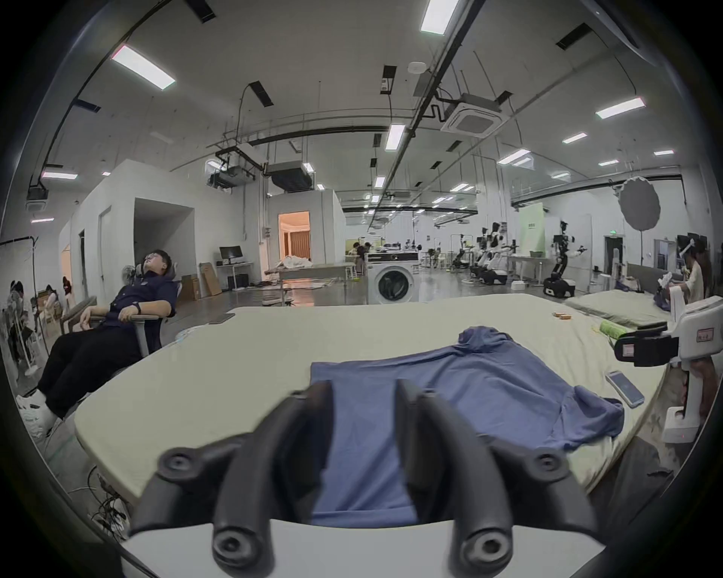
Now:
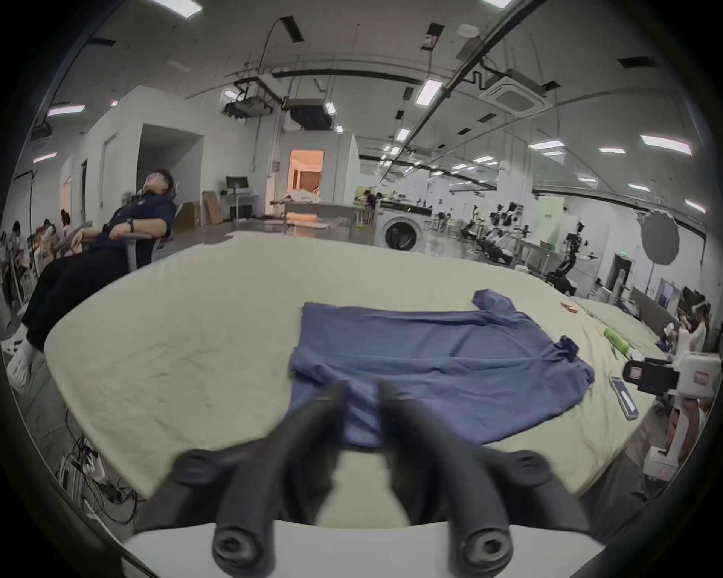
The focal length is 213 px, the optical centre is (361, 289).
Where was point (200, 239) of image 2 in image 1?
[203, 315]
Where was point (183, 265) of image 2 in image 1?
[194, 346]
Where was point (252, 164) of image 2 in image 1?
[243, 232]
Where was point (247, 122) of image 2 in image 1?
[233, 191]
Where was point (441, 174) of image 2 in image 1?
[423, 211]
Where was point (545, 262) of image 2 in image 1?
[539, 270]
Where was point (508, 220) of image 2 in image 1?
[494, 241]
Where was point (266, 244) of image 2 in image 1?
[266, 318]
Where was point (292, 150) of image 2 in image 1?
[279, 214]
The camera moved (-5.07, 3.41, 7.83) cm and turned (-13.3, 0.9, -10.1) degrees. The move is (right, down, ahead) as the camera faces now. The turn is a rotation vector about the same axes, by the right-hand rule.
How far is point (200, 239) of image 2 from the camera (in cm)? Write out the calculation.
In image 1: (203, 315)
Lens distortion: too large to triangulate
Depth ≈ 309.1 cm
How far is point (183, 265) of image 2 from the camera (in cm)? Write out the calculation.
In image 1: (194, 346)
Lens distortion: too large to triangulate
Depth ≈ 54.1 cm
